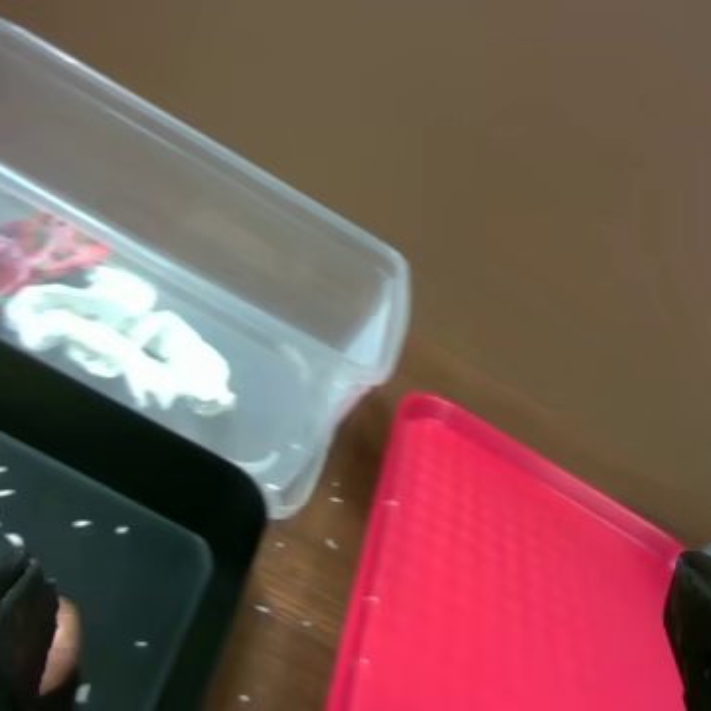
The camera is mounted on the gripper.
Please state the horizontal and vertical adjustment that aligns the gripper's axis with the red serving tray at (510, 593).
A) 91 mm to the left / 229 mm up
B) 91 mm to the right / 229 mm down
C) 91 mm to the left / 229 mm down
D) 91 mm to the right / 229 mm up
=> B
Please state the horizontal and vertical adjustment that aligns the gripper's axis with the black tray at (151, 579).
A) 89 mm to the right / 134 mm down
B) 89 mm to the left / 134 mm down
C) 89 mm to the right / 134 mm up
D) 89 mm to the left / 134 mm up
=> B
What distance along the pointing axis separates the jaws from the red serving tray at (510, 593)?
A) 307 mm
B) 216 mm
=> B
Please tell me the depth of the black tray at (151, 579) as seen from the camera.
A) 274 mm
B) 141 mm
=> A
